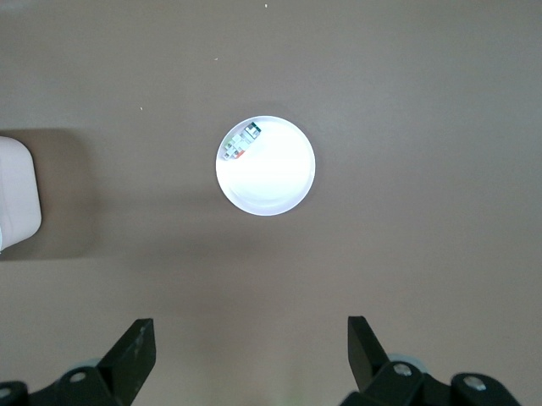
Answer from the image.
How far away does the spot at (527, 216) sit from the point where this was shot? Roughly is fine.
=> 63 cm
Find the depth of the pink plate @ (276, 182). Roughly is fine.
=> 62 cm
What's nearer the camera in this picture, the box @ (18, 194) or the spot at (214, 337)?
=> the box @ (18, 194)
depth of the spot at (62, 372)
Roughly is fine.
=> 70 cm
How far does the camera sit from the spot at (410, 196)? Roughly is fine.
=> 63 cm
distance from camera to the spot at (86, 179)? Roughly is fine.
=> 64 cm
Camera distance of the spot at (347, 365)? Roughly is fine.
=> 69 cm
